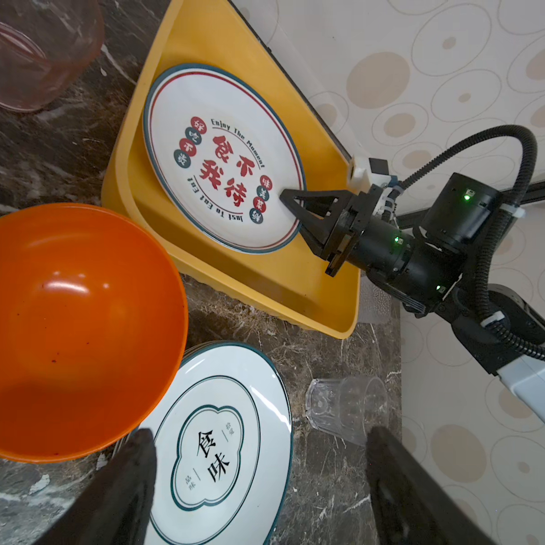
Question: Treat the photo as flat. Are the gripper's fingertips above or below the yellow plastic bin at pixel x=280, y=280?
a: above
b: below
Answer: b

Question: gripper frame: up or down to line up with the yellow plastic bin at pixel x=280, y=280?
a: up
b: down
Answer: b

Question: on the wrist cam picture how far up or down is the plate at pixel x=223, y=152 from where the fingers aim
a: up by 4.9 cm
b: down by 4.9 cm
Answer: a

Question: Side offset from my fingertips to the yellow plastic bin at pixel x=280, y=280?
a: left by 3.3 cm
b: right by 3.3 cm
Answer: b

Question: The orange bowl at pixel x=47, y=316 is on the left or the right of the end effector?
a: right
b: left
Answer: b

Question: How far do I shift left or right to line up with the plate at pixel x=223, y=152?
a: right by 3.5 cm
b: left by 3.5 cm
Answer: b

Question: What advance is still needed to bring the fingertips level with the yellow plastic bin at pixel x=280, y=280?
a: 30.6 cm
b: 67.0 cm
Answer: a

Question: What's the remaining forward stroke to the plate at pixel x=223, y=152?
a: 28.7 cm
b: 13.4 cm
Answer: a

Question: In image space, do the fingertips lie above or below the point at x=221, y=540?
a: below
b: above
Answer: b

